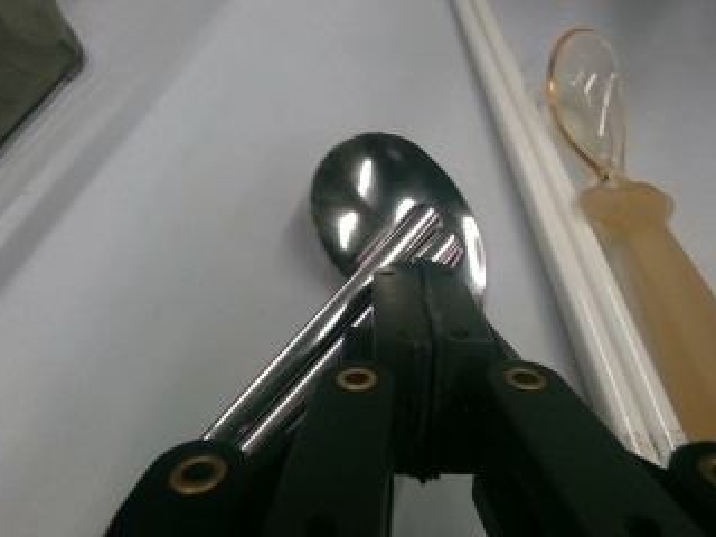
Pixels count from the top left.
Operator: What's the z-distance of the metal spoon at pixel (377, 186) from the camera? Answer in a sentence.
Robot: The metal spoon at pixel (377, 186) has a depth from the camera of 10.2 centimeters.
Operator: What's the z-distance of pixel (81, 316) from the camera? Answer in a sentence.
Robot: Pixel (81, 316) has a depth from the camera of 11.7 centimeters.
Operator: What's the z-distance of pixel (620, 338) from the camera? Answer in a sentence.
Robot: Pixel (620, 338) has a depth from the camera of 10.5 centimeters.
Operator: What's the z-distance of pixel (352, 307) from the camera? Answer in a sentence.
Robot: Pixel (352, 307) has a depth from the camera of 9.8 centimeters.
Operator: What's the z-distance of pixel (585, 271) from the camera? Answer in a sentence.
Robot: Pixel (585, 271) has a depth from the camera of 11.4 centimeters.
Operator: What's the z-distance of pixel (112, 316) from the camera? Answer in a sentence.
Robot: Pixel (112, 316) has a depth from the camera of 11.7 centimeters.
